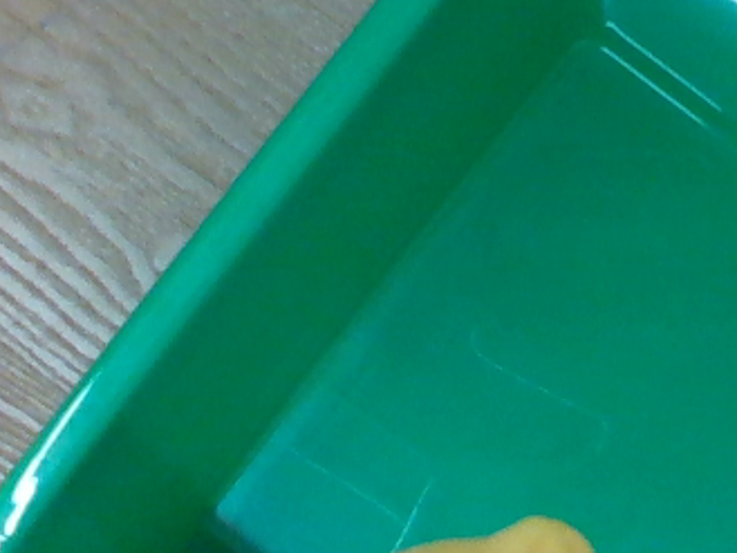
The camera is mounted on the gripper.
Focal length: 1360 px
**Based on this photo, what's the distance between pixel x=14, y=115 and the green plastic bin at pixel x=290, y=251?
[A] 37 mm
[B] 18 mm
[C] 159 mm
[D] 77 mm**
C

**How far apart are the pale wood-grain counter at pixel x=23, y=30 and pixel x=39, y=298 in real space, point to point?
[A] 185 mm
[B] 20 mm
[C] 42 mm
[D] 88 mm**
D

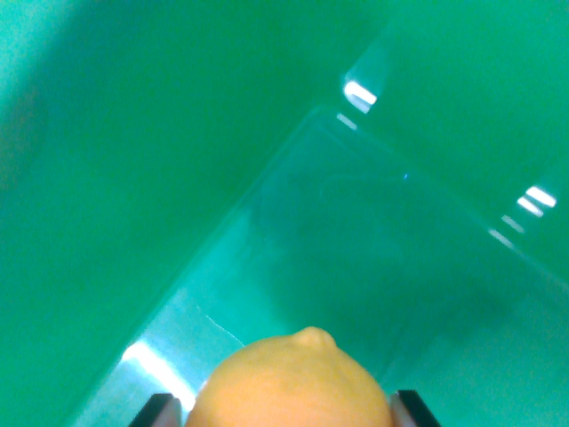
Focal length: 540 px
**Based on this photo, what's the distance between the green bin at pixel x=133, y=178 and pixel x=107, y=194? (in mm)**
8 mm

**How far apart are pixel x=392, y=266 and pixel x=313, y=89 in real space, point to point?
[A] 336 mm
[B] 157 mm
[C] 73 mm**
C

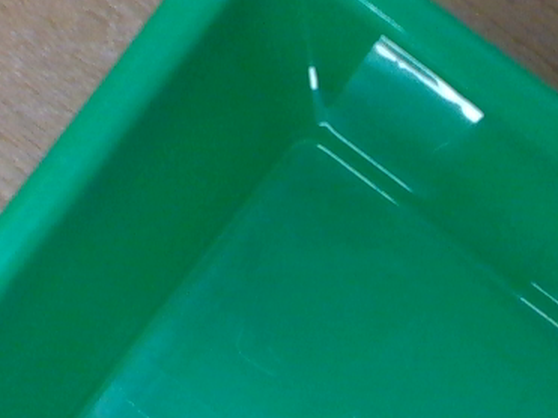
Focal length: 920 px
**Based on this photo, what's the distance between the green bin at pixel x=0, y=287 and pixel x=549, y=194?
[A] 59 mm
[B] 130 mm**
B

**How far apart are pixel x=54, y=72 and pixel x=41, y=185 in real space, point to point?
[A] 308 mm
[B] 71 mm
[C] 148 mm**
C

